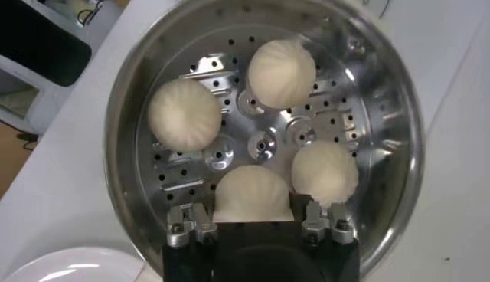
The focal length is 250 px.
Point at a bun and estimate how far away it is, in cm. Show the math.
Position in the image: (253, 194)
Edge pixels: (215, 194), (289, 192)
Size in the image = sqrt((289 - 215)**2 + (194 - 192)**2) = 74 px
Actual size ~ 6.8 cm
Distance from the camera = focal length * actual size / size in the image = 250 * 6.8 / 74 = 23.0 cm
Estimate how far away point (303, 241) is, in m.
0.145
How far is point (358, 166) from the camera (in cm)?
29.5
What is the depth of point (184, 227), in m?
0.151
